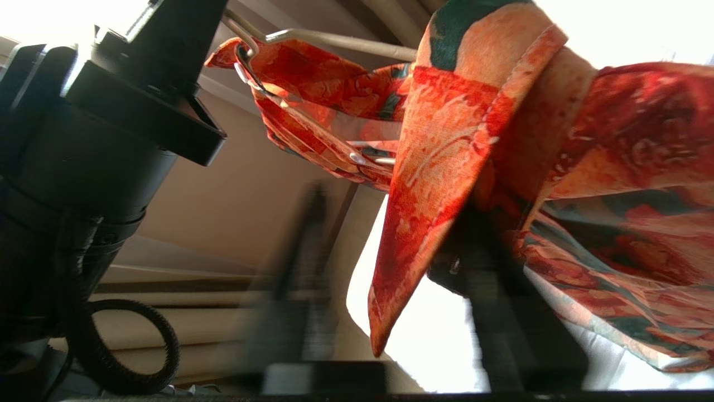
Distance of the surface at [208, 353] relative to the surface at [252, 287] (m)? About 0.298 metres
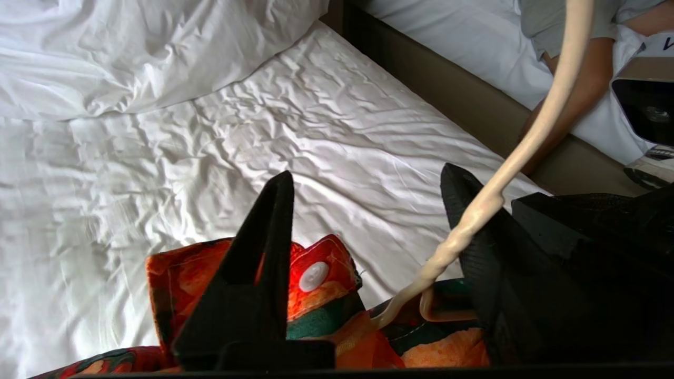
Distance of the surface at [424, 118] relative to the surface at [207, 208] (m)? About 0.475 metres
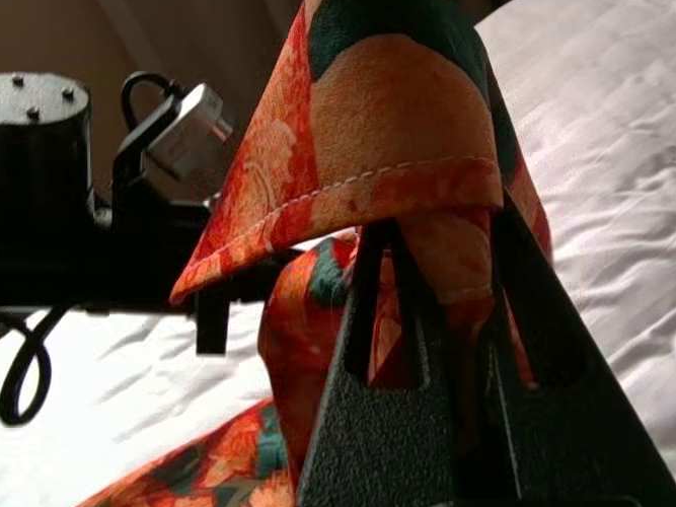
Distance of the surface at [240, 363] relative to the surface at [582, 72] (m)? About 0.514 metres
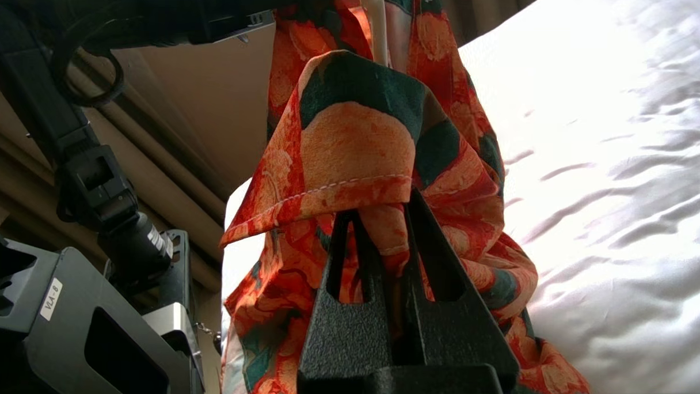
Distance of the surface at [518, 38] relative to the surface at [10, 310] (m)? About 0.829 metres
